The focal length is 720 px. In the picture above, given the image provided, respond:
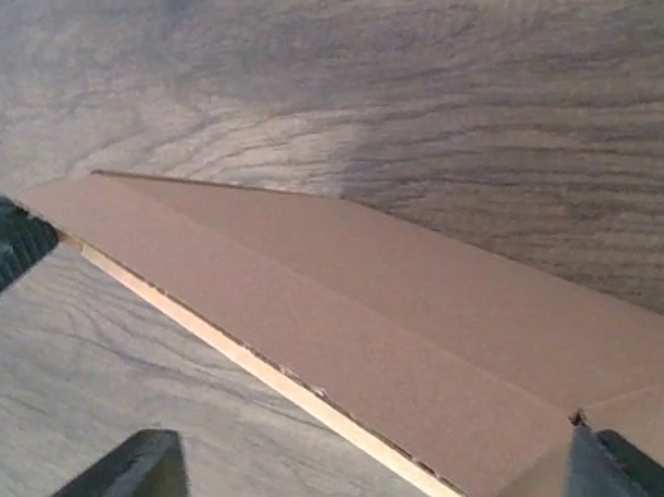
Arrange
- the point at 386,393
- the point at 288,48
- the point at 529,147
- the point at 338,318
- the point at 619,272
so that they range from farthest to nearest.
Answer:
the point at 288,48 → the point at 529,147 → the point at 619,272 → the point at 338,318 → the point at 386,393

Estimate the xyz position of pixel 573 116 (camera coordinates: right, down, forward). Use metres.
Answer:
(0.094, -0.051, 0.272)

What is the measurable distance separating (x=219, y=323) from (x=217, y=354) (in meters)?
0.27

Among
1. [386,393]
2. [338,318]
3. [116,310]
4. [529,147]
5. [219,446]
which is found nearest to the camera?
[386,393]

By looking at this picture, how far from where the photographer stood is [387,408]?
134mm

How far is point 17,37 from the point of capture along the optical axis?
644mm

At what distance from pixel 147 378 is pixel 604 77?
34.1cm

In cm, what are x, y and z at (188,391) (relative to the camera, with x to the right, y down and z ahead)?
(-8.7, 8.6, 44.3)

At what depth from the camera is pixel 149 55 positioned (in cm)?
48.7

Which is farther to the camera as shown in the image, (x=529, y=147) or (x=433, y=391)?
(x=529, y=147)

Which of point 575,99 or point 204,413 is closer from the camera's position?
point 575,99

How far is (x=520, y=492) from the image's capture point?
11.9 cm

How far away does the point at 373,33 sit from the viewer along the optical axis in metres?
0.35

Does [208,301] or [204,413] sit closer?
[208,301]

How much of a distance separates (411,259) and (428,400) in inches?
4.12

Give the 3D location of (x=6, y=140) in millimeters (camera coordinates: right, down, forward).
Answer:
(-292, -98, 650)

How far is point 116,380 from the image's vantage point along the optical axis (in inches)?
19.76

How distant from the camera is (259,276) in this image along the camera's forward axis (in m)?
0.19

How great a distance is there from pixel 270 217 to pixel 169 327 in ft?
0.75

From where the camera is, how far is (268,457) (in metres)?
0.39

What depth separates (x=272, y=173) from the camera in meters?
0.40

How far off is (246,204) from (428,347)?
0.413ft

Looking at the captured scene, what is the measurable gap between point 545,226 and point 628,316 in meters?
0.06
